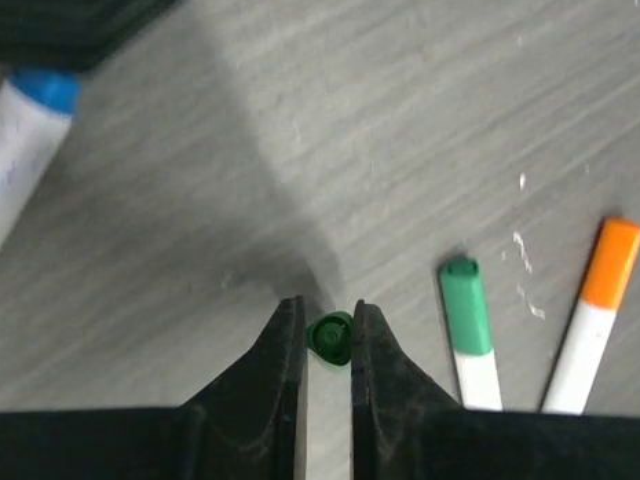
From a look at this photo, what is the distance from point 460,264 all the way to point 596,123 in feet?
0.206

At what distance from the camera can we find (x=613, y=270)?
0.650ft

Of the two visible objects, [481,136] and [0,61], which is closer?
[0,61]

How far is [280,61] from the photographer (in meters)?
0.136

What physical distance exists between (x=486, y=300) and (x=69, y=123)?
0.133 metres

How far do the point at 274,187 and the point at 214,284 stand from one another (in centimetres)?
2.9

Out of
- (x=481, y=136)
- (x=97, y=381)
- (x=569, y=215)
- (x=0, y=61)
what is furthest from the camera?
(x=569, y=215)

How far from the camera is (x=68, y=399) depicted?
0.475 ft

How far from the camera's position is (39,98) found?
110 mm

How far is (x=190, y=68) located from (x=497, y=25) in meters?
0.082

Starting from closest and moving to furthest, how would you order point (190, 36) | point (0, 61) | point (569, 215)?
point (0, 61) < point (190, 36) < point (569, 215)

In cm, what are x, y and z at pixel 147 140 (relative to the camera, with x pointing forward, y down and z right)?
(13.0, -2.2, -3.7)

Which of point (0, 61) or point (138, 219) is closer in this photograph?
point (0, 61)

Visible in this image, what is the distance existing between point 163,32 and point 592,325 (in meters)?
0.168

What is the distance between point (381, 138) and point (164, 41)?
0.059 metres

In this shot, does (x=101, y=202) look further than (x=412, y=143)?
No

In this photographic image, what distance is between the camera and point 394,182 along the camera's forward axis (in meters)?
0.160

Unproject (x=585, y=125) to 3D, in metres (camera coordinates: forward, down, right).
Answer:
(0.181, -0.035, 0.082)

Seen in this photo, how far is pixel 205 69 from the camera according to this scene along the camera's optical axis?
0.130m

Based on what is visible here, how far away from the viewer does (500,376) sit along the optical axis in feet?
0.682

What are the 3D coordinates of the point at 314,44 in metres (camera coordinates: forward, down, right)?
(0.138, -0.045, -0.001)

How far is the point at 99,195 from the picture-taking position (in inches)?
5.14

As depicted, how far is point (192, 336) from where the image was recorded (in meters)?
0.152
